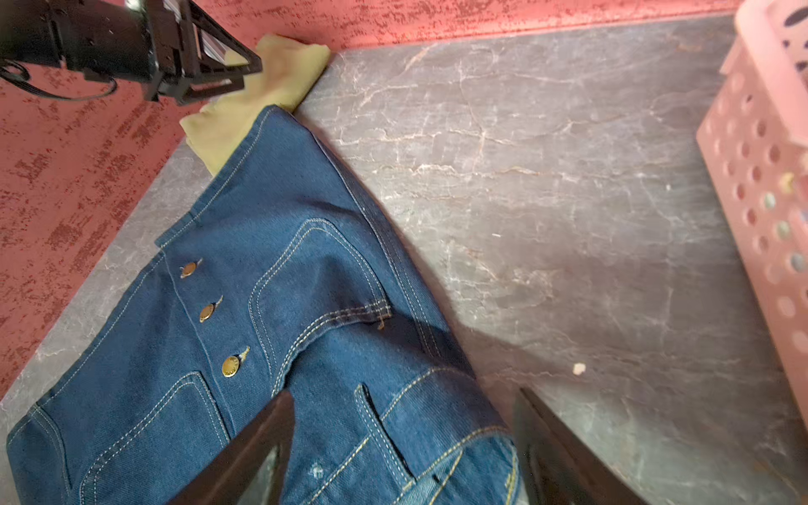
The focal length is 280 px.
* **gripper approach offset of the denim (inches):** 6.6
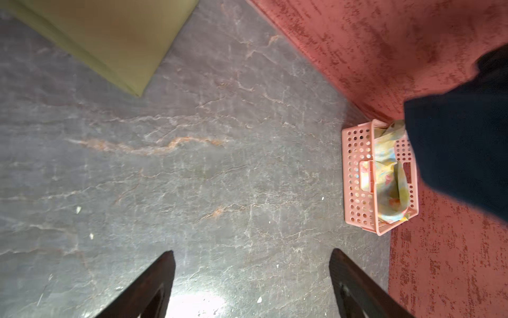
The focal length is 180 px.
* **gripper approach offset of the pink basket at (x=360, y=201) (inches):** 11.2
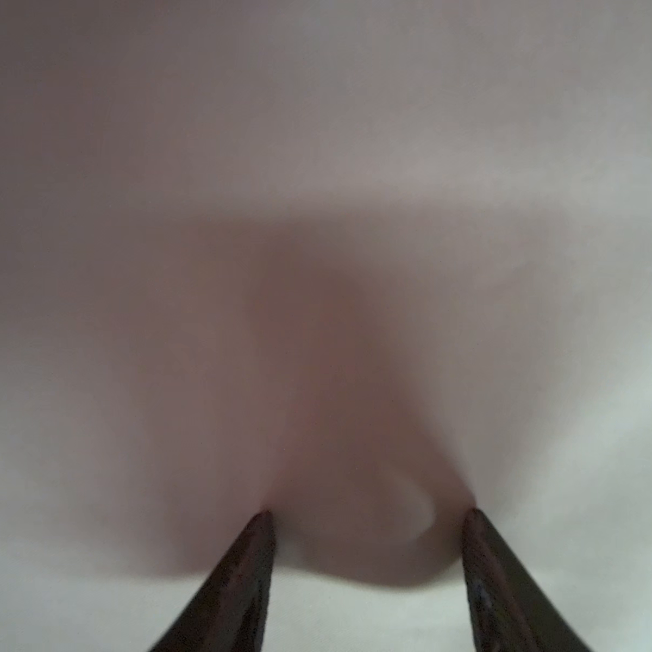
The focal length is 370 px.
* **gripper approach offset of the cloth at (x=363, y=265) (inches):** 0.5
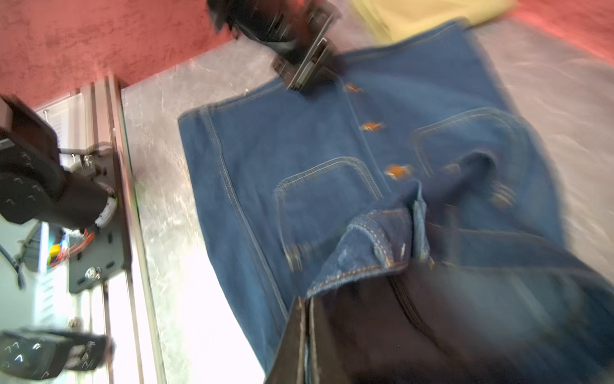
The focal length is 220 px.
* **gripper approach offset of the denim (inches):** 6.2
